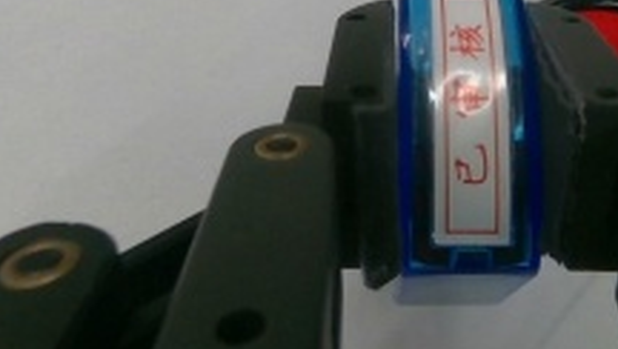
Q1. what is distance of pixel (399, 213) to the camera
Measure in mm.
A1. Around 94 millimeters.

Q2. What depth would a depth sensor at the camera report for pixel (193, 110) (mm)?
A2. Estimated at 171 millimeters.

Q3. Please report the distance between the lens and pixel (410, 310). Measure in mm.
A3. Pixel (410, 310) sits about 152 millimeters away.

Q4. In this picture, how far from the camera is pixel (264, 247) (mm)?
A4. About 65 millimeters from the camera.

